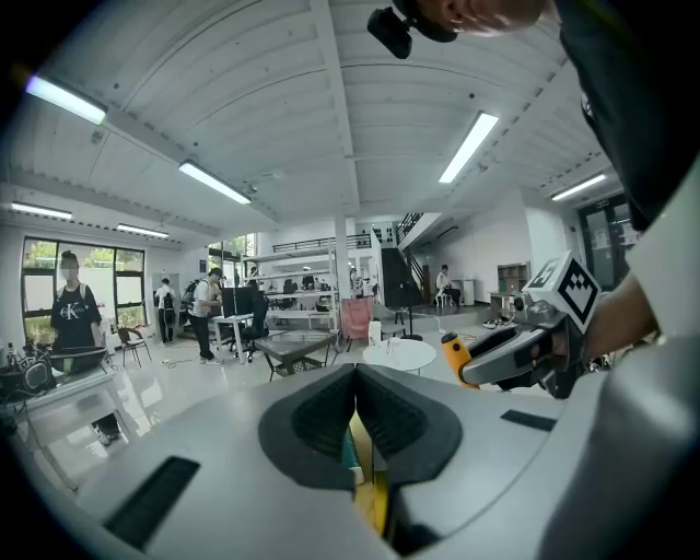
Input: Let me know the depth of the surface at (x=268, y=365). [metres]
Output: 2.270 metres.
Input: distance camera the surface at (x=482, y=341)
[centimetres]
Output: 20.2 centimetres.
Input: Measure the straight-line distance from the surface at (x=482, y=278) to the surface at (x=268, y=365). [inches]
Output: 209.7 inches.
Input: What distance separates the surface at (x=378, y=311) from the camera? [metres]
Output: 2.759 metres.
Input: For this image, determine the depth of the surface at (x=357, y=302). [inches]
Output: 128.5 inches.
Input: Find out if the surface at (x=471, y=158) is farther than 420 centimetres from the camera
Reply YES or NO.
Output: NO.
